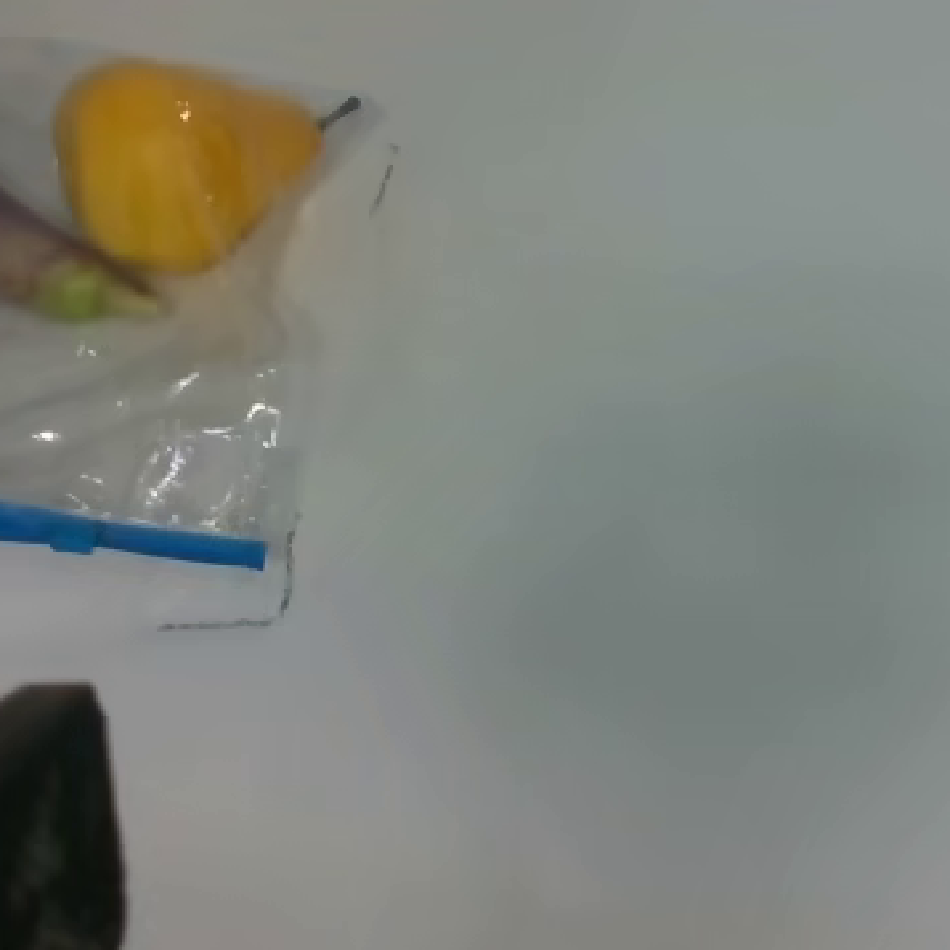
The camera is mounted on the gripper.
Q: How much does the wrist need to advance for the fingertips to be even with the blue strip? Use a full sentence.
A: The remaining forward travel before the fingers are even with the blue strip is 29.5 cm.
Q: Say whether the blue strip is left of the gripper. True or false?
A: True.
